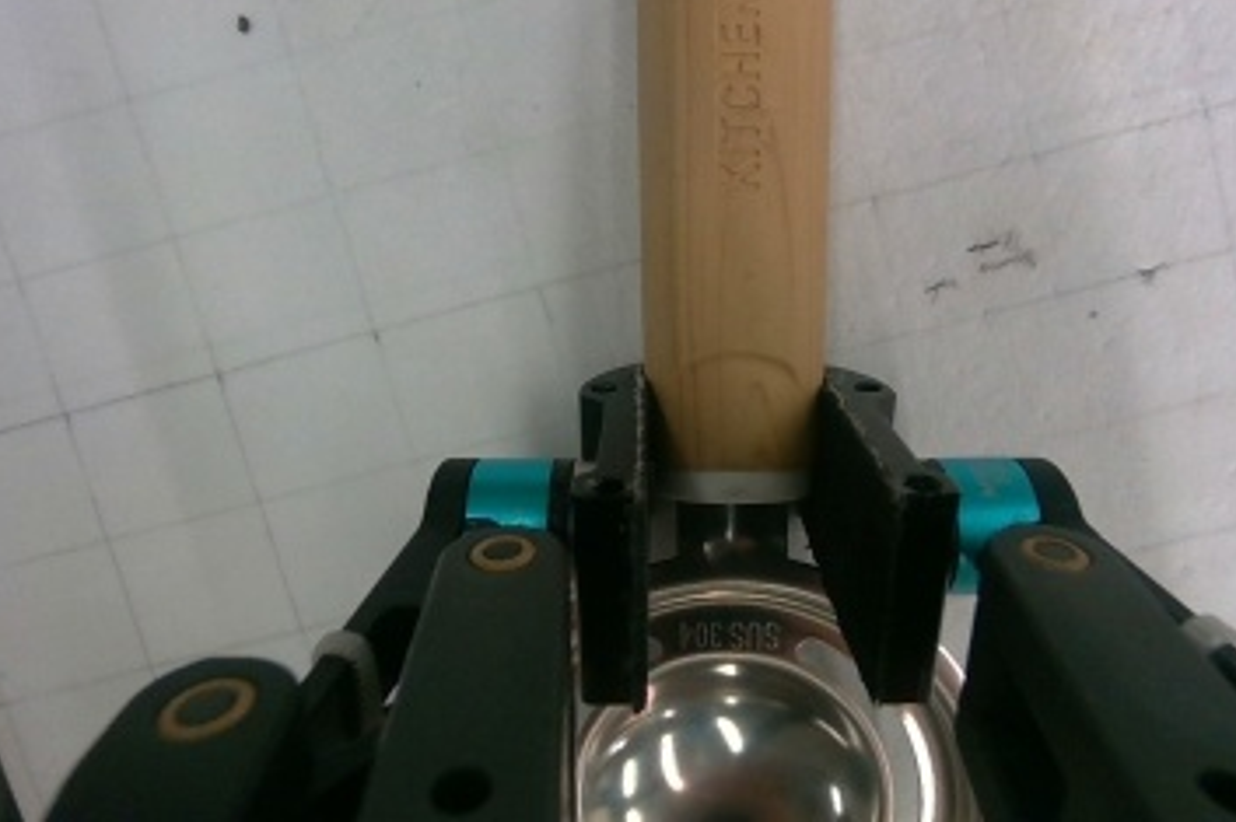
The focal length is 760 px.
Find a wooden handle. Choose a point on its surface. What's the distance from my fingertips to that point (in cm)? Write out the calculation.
Where the fingertips would meet: pixel (710, 445), depth ≈ 11.2 cm
Wooden handle: pixel (737, 36), depth ≈ 8.2 cm
Ahead = object depth - fingertip depth = 8.2 - 11.2 = -3.0 cm
Right of the fingertips ≈ 0.0 cm
Down from the fingertips ≈ -4.6 cm
Total distance = √(ahead² + right² + down²) = √((-3.0)² + 0.0² + (-4.6)²) = 5.5 cm
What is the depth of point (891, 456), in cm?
7.2
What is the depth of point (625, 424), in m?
0.079
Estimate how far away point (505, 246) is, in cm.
10.6
